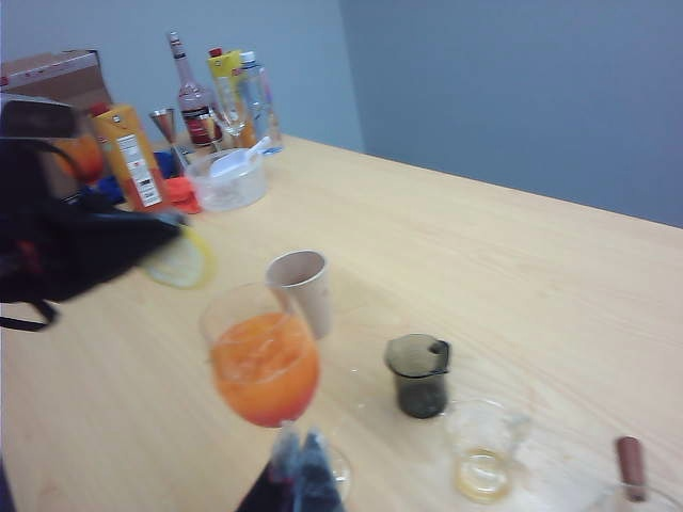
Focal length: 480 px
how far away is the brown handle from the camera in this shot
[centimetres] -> 36.2 centimetres
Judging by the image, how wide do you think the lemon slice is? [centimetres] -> 3.8 centimetres
